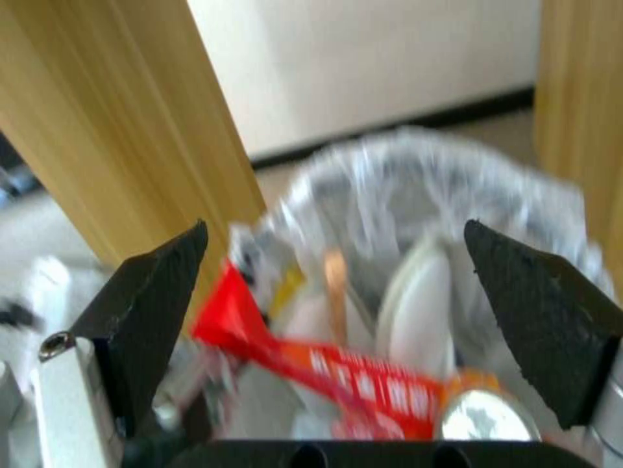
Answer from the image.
What's the depth of the spot at (498,91) in this frame, in inches? Format: JSON -> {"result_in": 33.4}
How far does the camera sit from the spot at (476,108), in inches? Format: JSON -> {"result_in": 34.3}
Between the spot at (290,28) and the spot at (137,57), what's closest to the camera? Format: JSON -> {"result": "spot at (137,57)"}
Find the distance between the spot at (476,108) and the spot at (498,91). Give it in inches. Format: JSON -> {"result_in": 2.4}
Say the depth of the spot at (19,131). Give it in inches. Format: JSON -> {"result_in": 14.5}
What depth would a depth sensor at the camera report for the spot at (592,75), in inches? Format: JSON -> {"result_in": 16.7}
Camera-to-spot at (378,93) range, in inches? Format: JSON -> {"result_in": 36.4}
